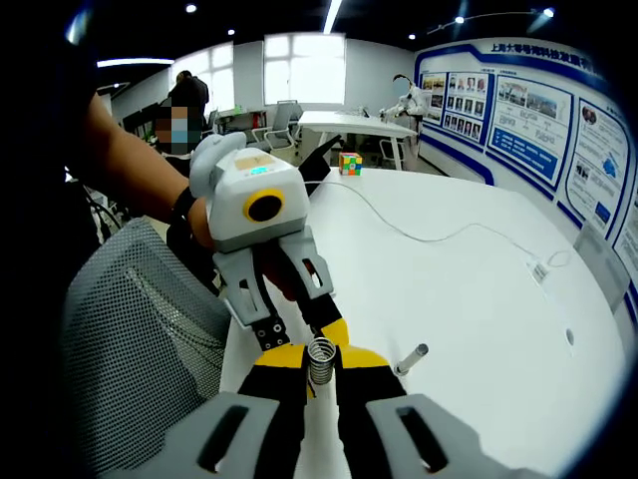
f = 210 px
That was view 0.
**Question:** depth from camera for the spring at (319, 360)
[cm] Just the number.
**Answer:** 11

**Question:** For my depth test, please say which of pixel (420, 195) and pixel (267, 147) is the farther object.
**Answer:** pixel (267, 147)

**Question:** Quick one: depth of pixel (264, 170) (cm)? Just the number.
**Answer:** 12

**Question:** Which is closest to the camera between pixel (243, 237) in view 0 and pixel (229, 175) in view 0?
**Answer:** pixel (229, 175) in view 0

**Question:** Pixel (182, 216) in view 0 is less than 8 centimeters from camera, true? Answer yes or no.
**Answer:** No.

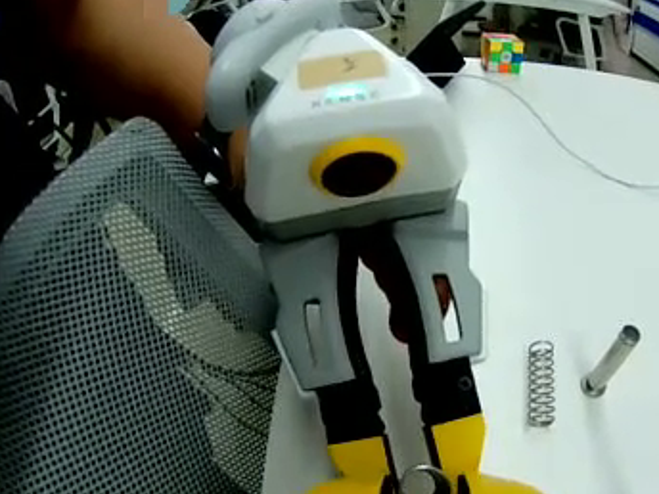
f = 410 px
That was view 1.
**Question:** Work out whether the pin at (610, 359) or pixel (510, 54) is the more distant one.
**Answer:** pixel (510, 54)

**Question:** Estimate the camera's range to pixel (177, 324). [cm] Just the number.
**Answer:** 22

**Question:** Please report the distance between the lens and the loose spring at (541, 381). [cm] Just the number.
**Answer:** 20

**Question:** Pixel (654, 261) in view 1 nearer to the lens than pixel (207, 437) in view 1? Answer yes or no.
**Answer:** No.

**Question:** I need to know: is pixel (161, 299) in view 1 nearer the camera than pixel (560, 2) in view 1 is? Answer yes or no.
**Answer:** Yes.

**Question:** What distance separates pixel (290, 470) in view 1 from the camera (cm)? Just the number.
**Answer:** 20

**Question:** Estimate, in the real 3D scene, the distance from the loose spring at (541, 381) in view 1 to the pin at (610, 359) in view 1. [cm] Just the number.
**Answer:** 5

